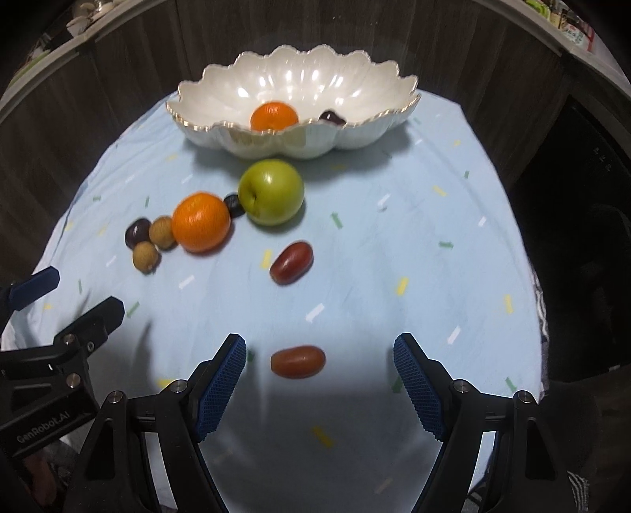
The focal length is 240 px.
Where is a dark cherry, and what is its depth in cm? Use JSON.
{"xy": [331, 117], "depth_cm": 21.3}
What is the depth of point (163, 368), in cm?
12.8
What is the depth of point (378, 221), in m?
0.184
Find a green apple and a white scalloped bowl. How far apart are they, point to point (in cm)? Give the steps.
Green apple: at (271, 192), depth ≈ 15.3 cm
White scalloped bowl: at (205, 130), depth ≈ 16.0 cm
Gap in the image plane ≈ 8.9 cm
Depth gap = 16.0 − 15.3 = 0.7 cm
Straight-line distance = √(gap in the image plane² + depth gap²) = √(8.9² + 0.7²) = 8.9 cm
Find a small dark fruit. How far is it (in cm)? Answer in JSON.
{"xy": [235, 205], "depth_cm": 18.0}
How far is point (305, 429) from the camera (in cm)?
11.9
